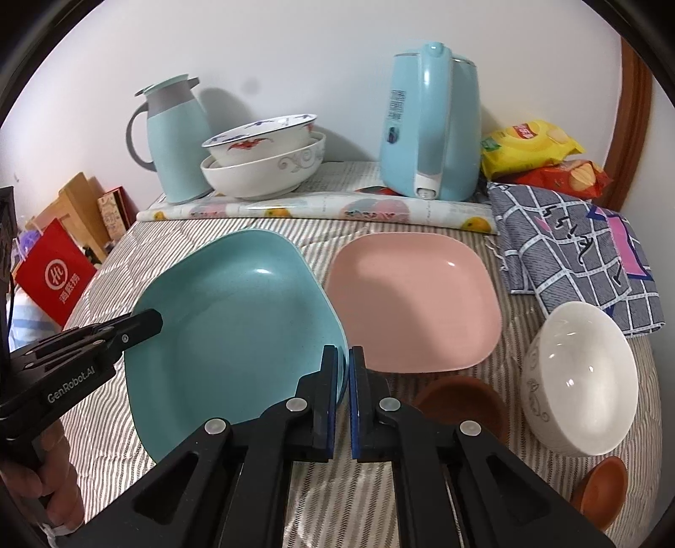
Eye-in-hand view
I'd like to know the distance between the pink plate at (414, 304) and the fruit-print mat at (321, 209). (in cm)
roughly 16 centimeters
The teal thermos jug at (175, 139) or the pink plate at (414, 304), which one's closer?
The closer one is the pink plate.
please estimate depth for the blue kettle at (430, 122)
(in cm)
The depth is 20 centimeters.
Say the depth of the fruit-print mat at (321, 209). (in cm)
Roughly 31 centimeters from the viewpoint.
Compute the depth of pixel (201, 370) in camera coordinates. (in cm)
It's about 15 centimeters away.
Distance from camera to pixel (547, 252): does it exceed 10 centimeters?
yep
